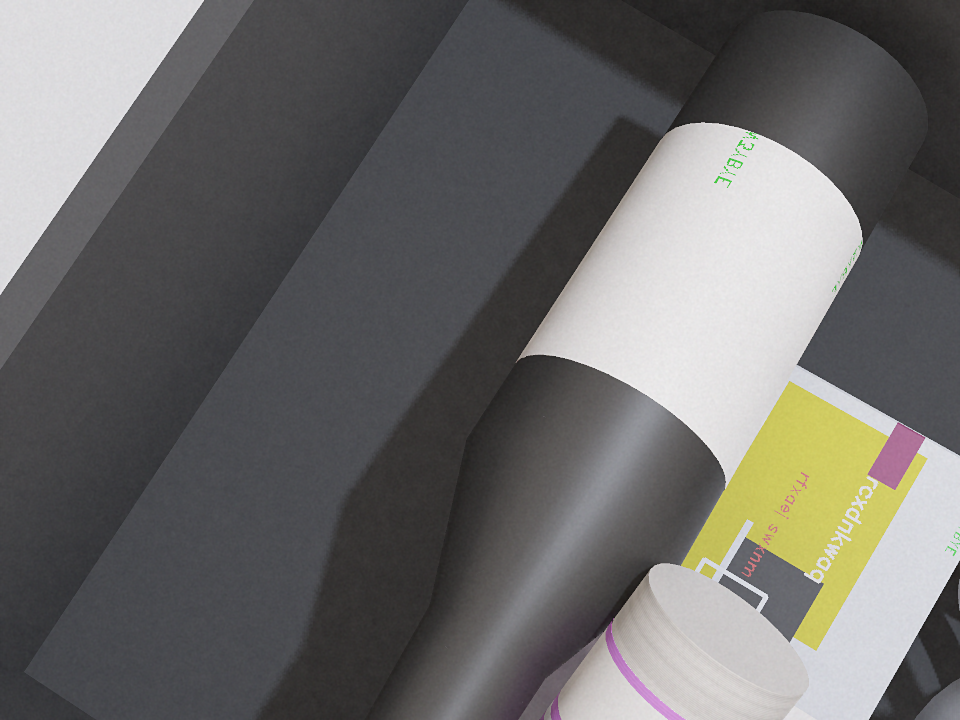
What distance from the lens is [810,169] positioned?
1.221 ft

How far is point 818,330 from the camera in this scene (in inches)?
18.91

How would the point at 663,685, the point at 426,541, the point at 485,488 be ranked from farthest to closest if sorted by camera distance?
the point at 426,541 → the point at 485,488 → the point at 663,685

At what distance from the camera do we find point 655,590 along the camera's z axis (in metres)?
0.335

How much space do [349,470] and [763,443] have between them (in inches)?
5.28

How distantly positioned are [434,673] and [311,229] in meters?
0.185

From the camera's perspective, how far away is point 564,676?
401 millimetres

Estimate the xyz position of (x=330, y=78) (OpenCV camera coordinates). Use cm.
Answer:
(-4.0, -7.5, 40.6)

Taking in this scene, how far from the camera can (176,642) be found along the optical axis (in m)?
0.465

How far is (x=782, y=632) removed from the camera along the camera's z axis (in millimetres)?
397

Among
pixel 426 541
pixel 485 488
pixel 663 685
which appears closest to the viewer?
pixel 663 685

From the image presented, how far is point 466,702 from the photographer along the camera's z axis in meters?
0.335

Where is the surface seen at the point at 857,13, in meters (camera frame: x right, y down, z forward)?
(0.104, -0.095, 0.417)

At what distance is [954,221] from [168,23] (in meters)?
0.264

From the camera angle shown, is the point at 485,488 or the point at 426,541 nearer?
the point at 485,488

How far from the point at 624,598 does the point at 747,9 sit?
195 mm

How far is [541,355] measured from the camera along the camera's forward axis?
0.362m

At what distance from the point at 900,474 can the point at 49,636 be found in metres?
0.257

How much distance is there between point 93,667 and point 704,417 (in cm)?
21.9

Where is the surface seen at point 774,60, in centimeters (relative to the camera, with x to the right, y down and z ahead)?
(7.5, -7.6, 38.5)

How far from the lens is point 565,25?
497mm

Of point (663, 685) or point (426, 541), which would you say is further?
point (426, 541)

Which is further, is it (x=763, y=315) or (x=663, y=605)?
(x=763, y=315)
